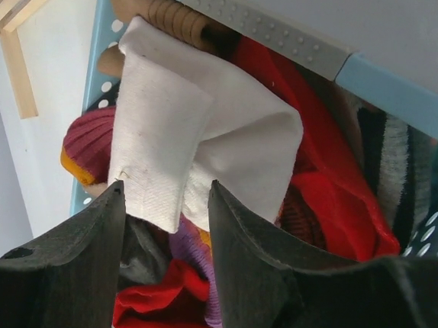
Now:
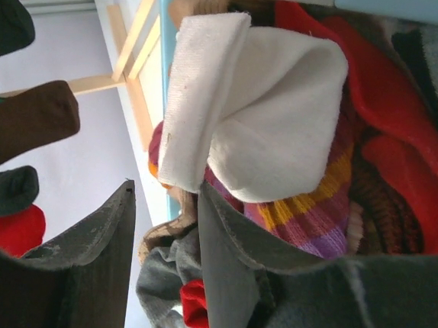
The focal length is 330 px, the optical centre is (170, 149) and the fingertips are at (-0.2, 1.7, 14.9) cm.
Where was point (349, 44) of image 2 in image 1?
[298, 95]
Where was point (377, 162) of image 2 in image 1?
[303, 190]
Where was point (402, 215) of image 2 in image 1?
[314, 230]
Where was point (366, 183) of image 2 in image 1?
[290, 203]
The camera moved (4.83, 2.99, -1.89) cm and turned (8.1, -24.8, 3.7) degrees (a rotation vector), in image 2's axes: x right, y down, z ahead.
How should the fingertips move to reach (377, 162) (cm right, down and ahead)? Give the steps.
Match in image 1: (303, 190)
Lens distortion: small
Corrected for the turn = (303, 190) rotated by (-8.1, 24.8, -3.7) degrees = (536, 245)
Parallax in x = 536 - 377 = 159 px
Pixels from centre = 536 - 170 = 366 px
Depth = (focal length × move right - pixels from centre × move ahead) / parallax = (330 × 4.83 - 366 × (-1.89)) / 159 = (1593.9 - (-691.74)) / 159 = 2285.64 / 159 = 14.4 cm
Right of the camera = (x - centre x) × depth / focal length = (377 - 170) × 14.4 / 330 = 9.0 cm
Down from the camera = (y - centre y) × depth / focal length = (162 - 149) × 14.4 / 330 = 0.6 cm
From the fingertips = (right, down, depth) - fingertips = (9.0, 0.6, 14.4) - (-0.2, 1.7, 14.9) = (9.2, -1.1, -0.5) cm
If I closed now, would that point be between the fingertips? no
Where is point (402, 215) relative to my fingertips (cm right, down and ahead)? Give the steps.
Match in image 1: (314, 230)
Lens distortion: small
Corrected for the turn = (314, 230) rotated by (-8.1, 24.8, -3.7) degrees = (570, 306)
Parallax in x = 570 - 402 = 168 px
Pixels from centre = 570 - 170 = 400 px
Depth = (focal length × move right - pixels from centre × move ahead) / parallax = (330 × 4.83 - 400 × (-1.89)) / 168 = (1593.9 - (-756)) / 168 = 2349.9 / 168 = 14.0 cm
Right of the camera ≈ 10.0 cm
Down from the camera ≈ 2.8 cm
From the fingertips = (right, down, depth) - fingertips = (10.0, 2.8, 14.0) - (-0.2, 1.7, 14.9) = (10.2, 1.1, -0.9) cm
If I closed now, would that point be between the fingertips? no
